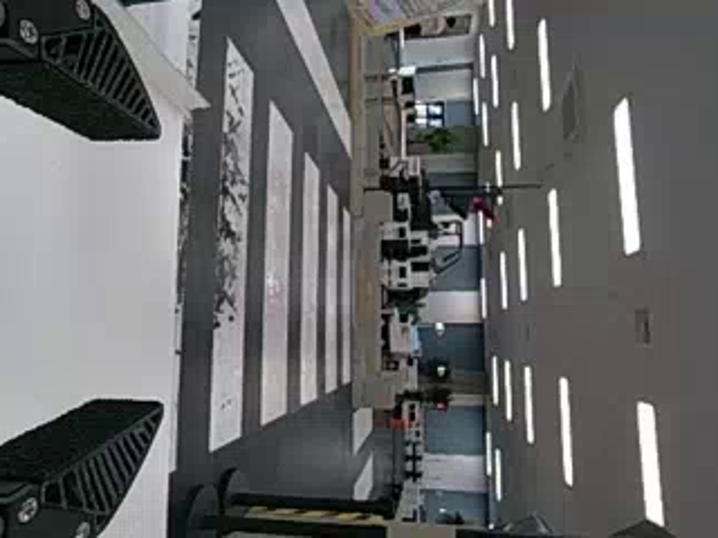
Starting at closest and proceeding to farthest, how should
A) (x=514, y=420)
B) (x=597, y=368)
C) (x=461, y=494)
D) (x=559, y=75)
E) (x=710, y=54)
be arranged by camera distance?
(x=710, y=54) < (x=597, y=368) < (x=559, y=75) < (x=514, y=420) < (x=461, y=494)

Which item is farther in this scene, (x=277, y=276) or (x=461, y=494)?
(x=461, y=494)

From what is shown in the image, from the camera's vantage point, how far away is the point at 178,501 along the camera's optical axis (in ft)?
6.888

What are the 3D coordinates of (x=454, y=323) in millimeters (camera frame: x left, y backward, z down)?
(-2835, -14813, 1652)

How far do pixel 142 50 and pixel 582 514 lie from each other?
6.332 m

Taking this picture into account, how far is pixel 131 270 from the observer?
1.936 feet

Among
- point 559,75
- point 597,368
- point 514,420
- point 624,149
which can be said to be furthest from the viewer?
point 514,420

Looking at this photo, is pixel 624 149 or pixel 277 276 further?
pixel 624 149

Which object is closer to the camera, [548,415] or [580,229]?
[580,229]

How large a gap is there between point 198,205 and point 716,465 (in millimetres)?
3233

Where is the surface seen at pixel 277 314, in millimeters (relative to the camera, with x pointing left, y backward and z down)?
(597, -3502, 332)

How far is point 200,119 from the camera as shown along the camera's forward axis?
2.370 meters

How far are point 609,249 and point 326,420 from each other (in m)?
3.177

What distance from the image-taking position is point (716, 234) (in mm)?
2854

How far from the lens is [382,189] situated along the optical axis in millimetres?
7146

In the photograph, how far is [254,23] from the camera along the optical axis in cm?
312.6

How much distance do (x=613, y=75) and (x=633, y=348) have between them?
2.388 metres

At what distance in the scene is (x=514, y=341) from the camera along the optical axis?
377.37 inches

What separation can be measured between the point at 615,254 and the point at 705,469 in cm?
194.7

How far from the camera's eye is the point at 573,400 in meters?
5.806

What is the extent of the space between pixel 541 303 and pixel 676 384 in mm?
4049

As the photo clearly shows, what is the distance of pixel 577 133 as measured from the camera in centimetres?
544.1

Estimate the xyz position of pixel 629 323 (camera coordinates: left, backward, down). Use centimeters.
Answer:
(-222.8, -411.6, 45.5)
